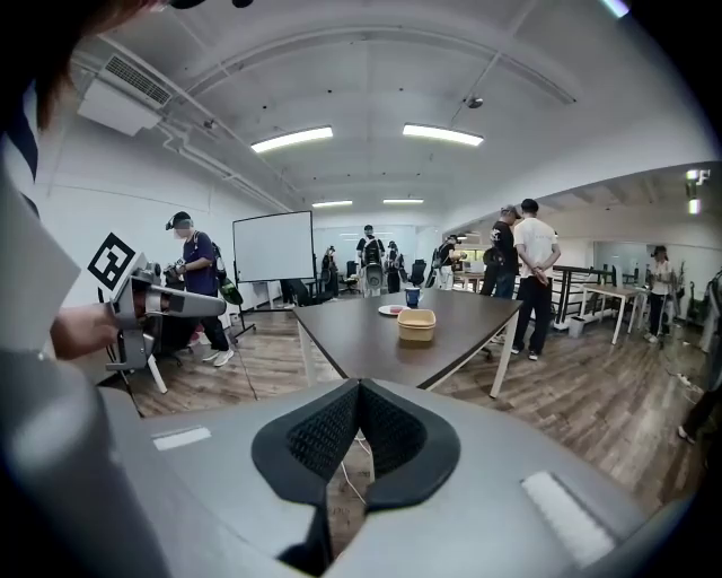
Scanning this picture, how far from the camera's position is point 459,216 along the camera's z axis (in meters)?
4.706

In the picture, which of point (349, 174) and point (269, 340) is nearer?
point (269, 340)

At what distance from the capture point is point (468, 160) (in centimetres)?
345.2

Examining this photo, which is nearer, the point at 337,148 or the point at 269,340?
the point at 269,340

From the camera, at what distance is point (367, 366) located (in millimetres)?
387

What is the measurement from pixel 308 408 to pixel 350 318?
68.1cm

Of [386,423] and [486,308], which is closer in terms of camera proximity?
[386,423]

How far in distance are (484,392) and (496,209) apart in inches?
161.68

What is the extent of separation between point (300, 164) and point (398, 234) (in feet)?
12.684

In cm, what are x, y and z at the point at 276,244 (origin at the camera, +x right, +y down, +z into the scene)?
(-117.6, -63.7, 216.5)

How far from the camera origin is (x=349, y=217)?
5.708m

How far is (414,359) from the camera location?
15.95 inches

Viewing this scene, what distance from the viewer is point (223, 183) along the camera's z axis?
2443 mm

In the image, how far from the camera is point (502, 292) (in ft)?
5.673

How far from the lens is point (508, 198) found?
9.083 ft

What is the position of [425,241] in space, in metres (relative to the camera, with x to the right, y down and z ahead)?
(2.306, -1.790, 5.814)

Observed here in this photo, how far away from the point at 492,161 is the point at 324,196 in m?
5.064

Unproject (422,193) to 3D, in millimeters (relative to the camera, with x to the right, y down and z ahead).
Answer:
(2216, -3560, 5568)

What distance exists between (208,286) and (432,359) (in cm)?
162.9

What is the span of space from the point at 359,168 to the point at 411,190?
7.059 ft

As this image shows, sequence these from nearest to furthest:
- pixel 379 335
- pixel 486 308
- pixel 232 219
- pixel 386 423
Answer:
pixel 386 423
pixel 379 335
pixel 486 308
pixel 232 219

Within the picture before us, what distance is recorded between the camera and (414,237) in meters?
5.883

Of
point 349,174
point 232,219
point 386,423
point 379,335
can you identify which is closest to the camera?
point 386,423
